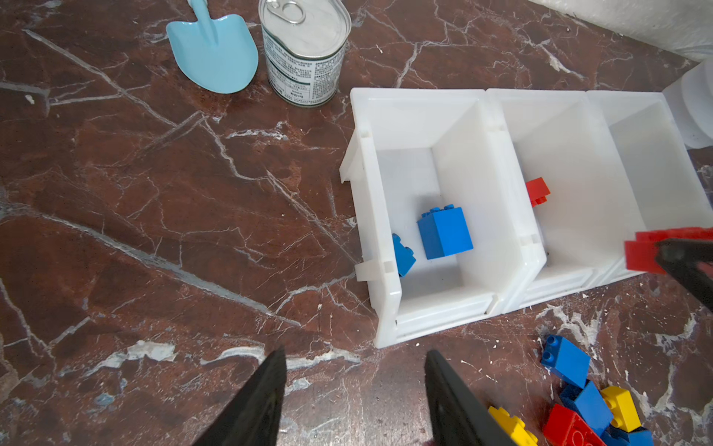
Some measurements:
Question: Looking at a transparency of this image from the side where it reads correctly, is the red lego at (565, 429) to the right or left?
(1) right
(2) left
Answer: (1)

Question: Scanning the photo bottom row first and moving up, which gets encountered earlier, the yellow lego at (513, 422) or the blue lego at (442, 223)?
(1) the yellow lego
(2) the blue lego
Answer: (1)

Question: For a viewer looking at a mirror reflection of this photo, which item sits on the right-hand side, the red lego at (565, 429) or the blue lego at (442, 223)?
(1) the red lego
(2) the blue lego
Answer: (2)

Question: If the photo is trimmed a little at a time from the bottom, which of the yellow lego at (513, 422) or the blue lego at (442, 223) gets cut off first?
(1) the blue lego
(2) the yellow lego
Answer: (2)

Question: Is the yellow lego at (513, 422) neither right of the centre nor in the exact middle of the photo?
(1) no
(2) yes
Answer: (1)

